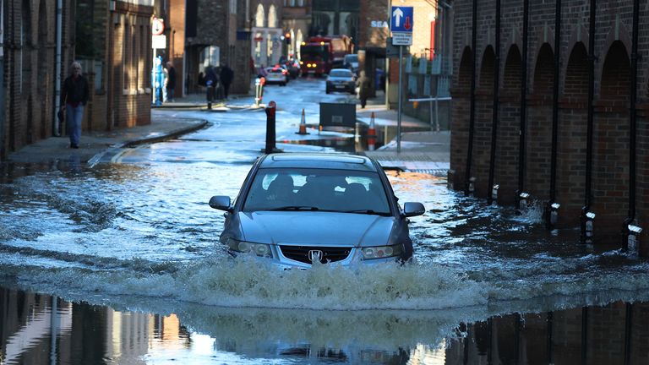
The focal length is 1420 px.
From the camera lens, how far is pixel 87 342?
33.7ft

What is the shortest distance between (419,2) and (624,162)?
57.4 meters

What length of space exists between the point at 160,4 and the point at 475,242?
169ft

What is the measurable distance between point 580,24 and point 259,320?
926cm

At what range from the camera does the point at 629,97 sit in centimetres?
1739

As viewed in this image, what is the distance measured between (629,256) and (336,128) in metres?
29.8

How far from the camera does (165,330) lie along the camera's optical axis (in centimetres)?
1092

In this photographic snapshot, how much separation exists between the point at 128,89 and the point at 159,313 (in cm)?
3149

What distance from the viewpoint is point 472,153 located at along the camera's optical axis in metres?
24.9

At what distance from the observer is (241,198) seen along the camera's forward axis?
13.1m

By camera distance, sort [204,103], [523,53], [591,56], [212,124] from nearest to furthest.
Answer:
[591,56] < [523,53] < [212,124] < [204,103]

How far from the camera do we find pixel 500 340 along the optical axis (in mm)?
10859

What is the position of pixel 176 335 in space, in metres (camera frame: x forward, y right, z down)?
(10.69, -1.11, 1.15)

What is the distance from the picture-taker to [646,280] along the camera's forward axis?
575 inches

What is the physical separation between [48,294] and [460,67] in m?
14.1

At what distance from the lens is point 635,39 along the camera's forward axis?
1653cm

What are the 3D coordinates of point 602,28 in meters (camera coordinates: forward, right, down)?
(18.19, 3.55, -1.97)

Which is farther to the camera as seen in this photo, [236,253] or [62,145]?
[62,145]

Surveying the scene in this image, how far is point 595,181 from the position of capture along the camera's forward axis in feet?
61.3

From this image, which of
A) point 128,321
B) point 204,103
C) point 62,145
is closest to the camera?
point 128,321

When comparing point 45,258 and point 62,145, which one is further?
point 62,145

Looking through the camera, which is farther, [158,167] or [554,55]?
[158,167]

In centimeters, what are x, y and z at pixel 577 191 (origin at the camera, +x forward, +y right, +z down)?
(1995, 355, 12)
